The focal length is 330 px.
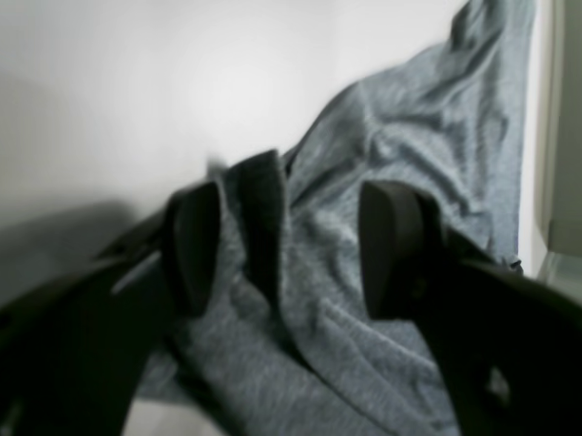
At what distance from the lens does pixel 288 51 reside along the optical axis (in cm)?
17.1

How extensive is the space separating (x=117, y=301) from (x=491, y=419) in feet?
0.271

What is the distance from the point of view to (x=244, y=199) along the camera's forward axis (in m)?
0.164

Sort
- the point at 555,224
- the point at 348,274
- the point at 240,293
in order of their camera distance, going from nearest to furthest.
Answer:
the point at 240,293 < the point at 348,274 < the point at 555,224

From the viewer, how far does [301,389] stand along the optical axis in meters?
0.202

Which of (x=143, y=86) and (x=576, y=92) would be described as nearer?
(x=143, y=86)

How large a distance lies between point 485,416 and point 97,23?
0.530ft

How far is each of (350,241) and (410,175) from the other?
95 millimetres

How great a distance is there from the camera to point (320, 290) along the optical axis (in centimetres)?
20.7

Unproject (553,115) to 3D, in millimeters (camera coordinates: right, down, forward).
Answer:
(449, -176, 557)

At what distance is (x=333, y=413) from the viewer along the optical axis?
8.65 inches

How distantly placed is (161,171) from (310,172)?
0.082 meters

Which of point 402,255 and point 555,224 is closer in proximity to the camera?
point 402,255

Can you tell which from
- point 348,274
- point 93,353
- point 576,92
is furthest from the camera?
point 576,92

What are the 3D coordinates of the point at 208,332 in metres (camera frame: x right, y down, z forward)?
(-0.040, 0.056, 0.161)

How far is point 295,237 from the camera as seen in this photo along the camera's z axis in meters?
0.186

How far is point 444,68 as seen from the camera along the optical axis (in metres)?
0.273

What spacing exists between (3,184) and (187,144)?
2.51 inches

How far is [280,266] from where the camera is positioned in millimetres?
176

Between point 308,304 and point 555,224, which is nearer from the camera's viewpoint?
point 308,304

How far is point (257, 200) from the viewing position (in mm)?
164

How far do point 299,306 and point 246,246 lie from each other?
0.051 meters

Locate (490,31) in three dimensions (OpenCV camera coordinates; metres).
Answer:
(0.191, -0.178, 0.312)
